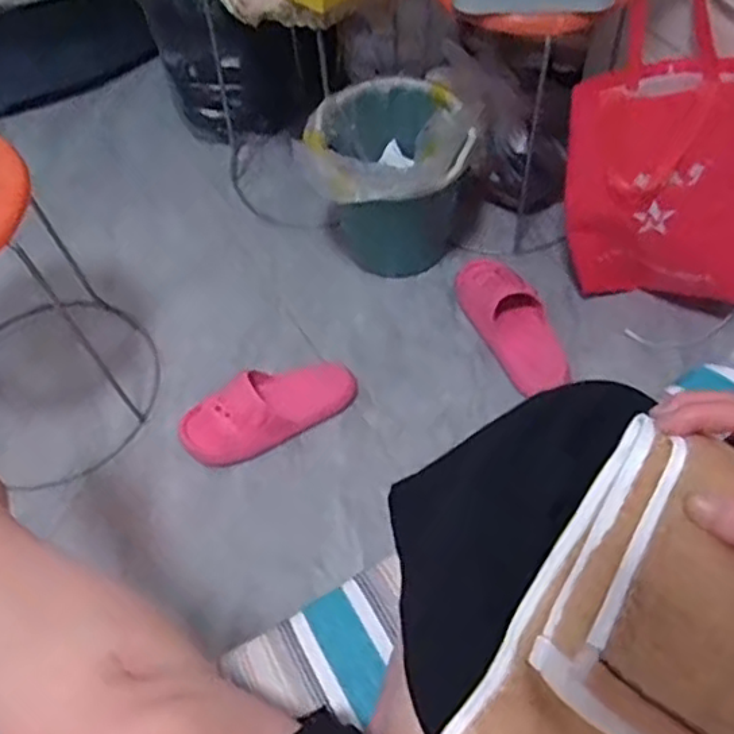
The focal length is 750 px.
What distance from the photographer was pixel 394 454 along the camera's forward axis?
3.706 ft

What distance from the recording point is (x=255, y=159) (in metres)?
1.569

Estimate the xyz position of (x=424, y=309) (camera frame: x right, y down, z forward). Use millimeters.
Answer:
(99, -99, 1289)

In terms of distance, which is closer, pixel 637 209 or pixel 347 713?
pixel 347 713

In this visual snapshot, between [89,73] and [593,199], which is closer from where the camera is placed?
[593,199]

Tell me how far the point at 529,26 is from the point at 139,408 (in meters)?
0.815

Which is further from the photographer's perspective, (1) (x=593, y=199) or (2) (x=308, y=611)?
(1) (x=593, y=199)

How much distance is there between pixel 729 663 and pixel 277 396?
857 millimetres

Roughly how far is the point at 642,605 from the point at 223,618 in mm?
767

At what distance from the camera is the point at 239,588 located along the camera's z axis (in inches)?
40.43

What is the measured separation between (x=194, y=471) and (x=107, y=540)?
153 mm

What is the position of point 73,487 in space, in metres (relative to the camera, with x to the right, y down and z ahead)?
(-0.431, 0.177, 1.102)

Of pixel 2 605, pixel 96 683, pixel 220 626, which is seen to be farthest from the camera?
pixel 220 626

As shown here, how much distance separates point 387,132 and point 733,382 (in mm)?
909

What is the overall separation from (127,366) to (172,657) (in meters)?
0.887

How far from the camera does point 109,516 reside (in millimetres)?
1078

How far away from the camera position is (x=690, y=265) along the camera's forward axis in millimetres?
1156

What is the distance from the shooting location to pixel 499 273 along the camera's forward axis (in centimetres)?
121.7

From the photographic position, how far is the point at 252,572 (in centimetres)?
103.7

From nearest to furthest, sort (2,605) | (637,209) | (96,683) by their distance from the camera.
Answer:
(96,683), (2,605), (637,209)

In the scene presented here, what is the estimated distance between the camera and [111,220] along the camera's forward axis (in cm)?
154.3

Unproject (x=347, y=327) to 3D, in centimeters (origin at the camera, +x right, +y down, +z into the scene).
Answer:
(-3.4, -6.8, 128.8)

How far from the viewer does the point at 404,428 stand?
116.3 centimetres
